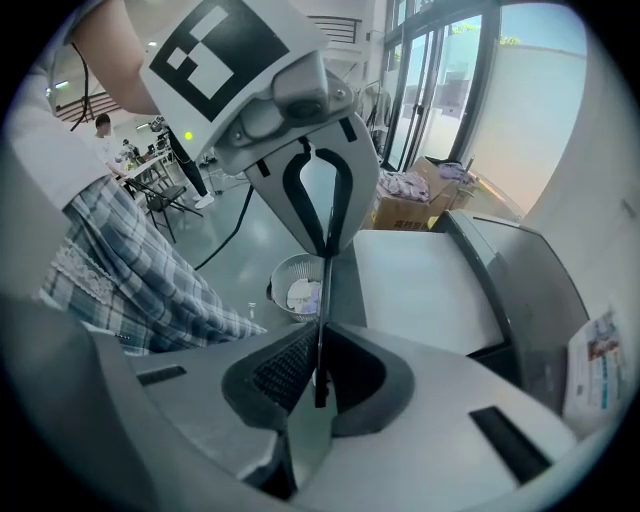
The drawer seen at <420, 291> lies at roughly 15.1 centimeters from the camera.
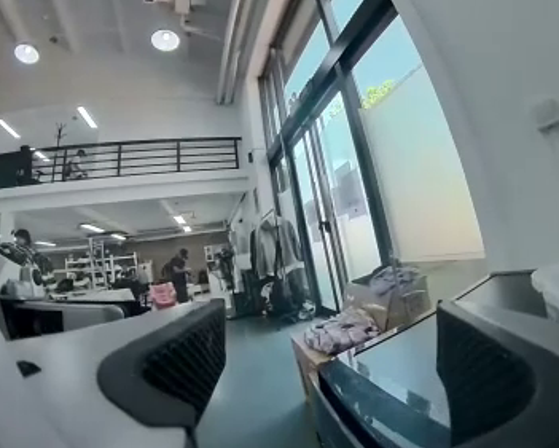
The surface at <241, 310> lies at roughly 436.5 centimeters from the camera.
